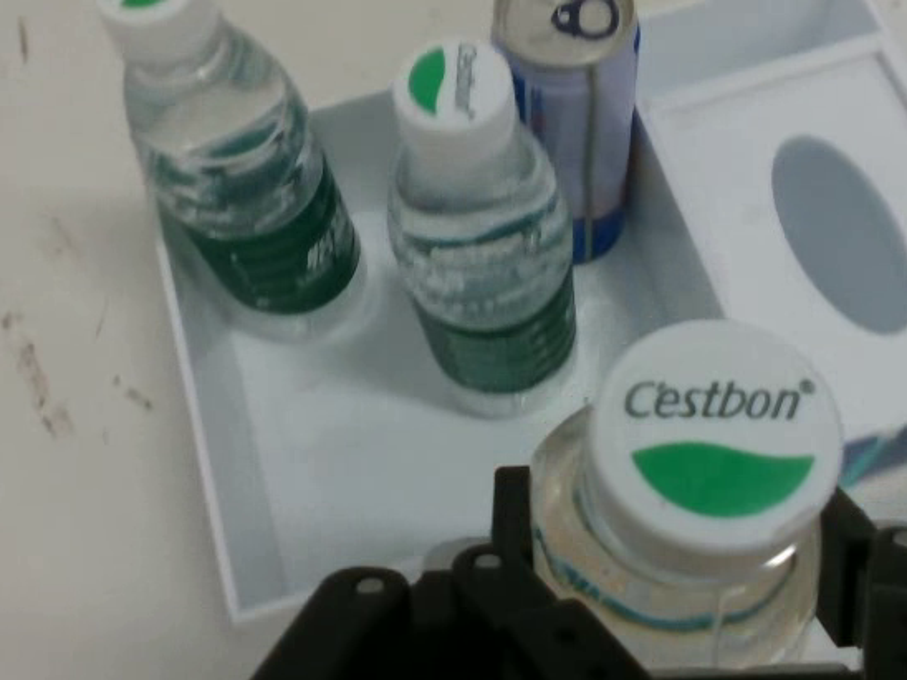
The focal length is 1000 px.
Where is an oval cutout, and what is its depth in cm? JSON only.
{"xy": [846, 230], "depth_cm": 36.7}
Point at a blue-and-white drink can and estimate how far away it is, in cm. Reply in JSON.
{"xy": [571, 124], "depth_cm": 35.7}
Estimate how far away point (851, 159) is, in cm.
37.7
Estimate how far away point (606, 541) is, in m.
0.152
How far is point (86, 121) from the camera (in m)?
0.503
